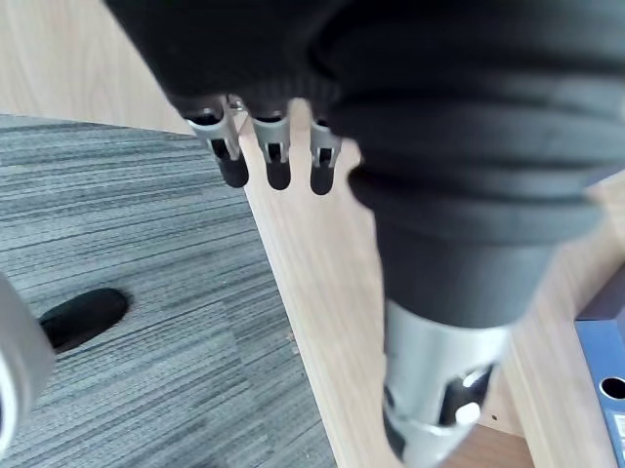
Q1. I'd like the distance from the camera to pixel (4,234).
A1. 424mm.

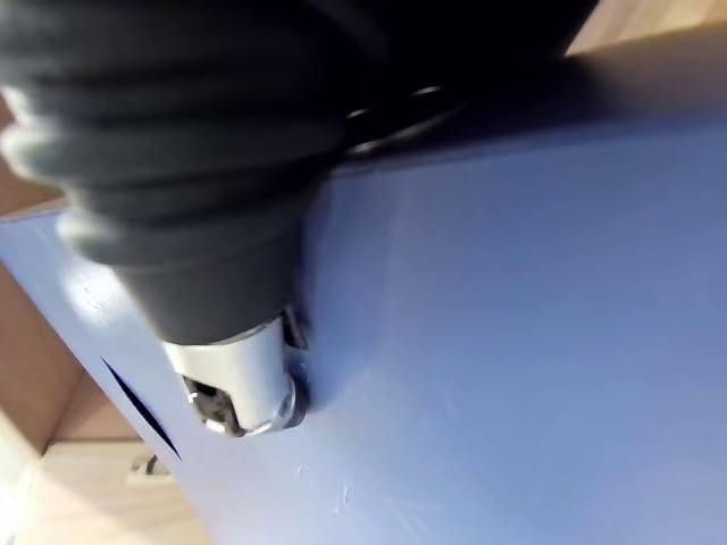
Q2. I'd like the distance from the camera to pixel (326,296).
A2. 70mm.

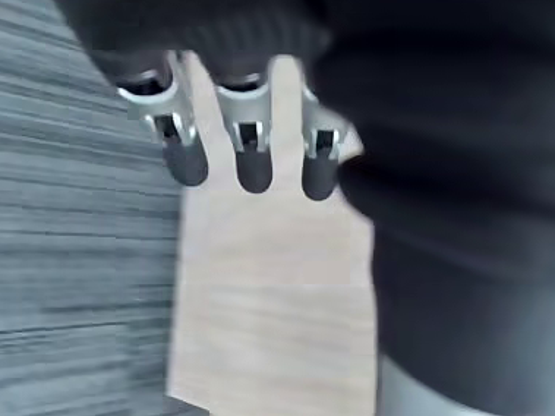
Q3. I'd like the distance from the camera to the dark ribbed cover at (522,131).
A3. 60mm.

